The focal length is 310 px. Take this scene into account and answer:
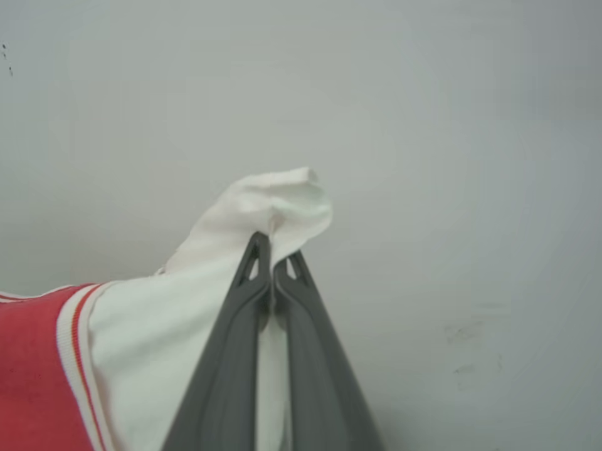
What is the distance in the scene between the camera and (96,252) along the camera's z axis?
0.431 metres

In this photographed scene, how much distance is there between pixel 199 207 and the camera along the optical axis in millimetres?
417

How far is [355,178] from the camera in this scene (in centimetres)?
40.7

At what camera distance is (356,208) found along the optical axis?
430mm

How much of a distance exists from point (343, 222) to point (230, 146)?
0.615 ft

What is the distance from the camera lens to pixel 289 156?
0.395 metres

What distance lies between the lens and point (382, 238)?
0.451 meters

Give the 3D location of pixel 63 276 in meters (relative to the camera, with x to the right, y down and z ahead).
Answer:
(-0.379, 0.082, 0.444)

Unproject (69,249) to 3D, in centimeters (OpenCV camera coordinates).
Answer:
(-35.2, 3.7, 42.6)

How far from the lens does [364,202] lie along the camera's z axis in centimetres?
42.6

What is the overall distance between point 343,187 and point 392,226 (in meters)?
0.093

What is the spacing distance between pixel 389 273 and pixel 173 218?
32.7cm

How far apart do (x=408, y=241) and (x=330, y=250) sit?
0.365 ft

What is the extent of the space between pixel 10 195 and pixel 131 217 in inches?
6.97

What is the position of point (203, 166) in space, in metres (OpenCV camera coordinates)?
(-0.130, -0.079, 0.395)

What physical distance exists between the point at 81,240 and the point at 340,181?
15.31 inches

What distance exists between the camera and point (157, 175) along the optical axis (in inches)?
15.49

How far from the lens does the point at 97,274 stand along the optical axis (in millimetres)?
447
